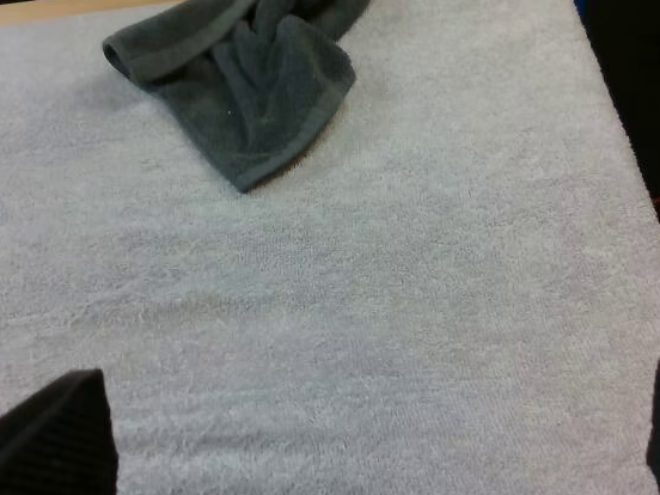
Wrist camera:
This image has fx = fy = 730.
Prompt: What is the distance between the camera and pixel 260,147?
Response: 0.517 metres.

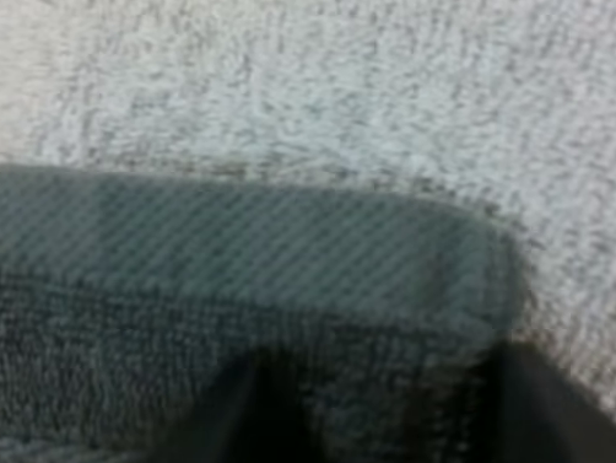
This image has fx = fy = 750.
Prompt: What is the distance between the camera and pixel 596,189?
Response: 0.111 metres.

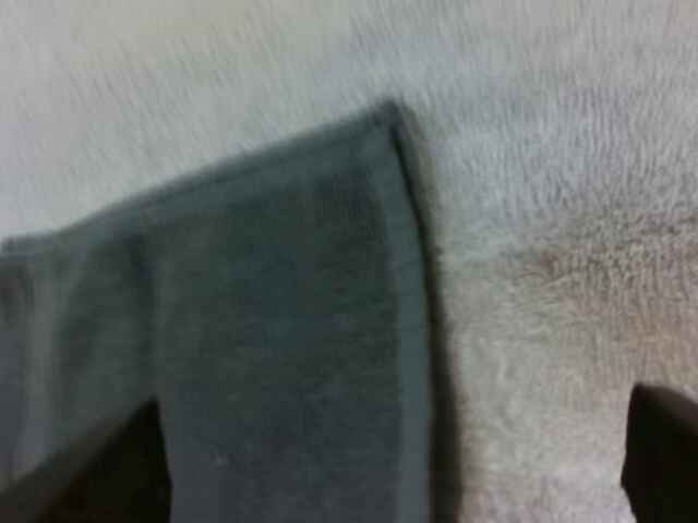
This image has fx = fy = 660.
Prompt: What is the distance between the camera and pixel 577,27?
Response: 0.200 metres.

